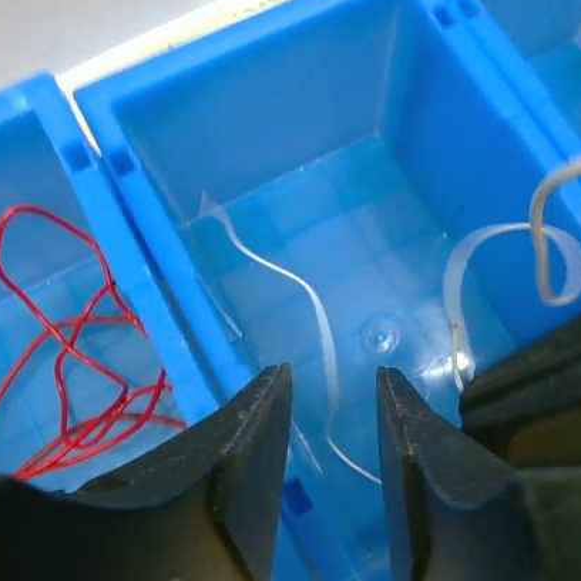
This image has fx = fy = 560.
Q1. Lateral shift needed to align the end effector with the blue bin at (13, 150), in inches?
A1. 4.7 inches to the left, approximately.

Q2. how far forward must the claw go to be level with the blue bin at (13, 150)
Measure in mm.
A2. It's 93 millimetres.

